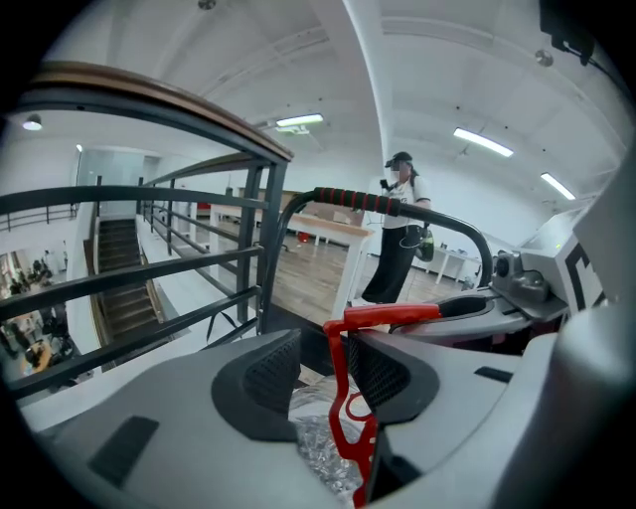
Query: For the log: distance between point (242, 129) and point (249, 157)? Report lengths in m. Digits only.
Result: 0.3
Query: what is distance of point (389, 148) to the camera
Report lengths in m. Digits only.
Result: 3.0
Query: Tell me if point (186, 234) is beyond 5 m from the camera. Answer yes or no.
Result: no
Query: Please verify whether the lens is less than 3 m from point (290, 283). Answer yes or no.
Result: yes
Query: Give me the range from the camera to point (249, 157). Report lengths in m. Digits only.
Result: 0.6
Query: Say the depth of point (329, 178). Report lengths in m. Digits only.
Result: 4.1
Query: What is the depth value of point (430, 278)? Report lengths in m. Digits only.
Result: 3.0
Query: Kindly provide the distance between point (389, 148) and point (290, 283). Report lengths in m. Digits only.
Result: 3.8
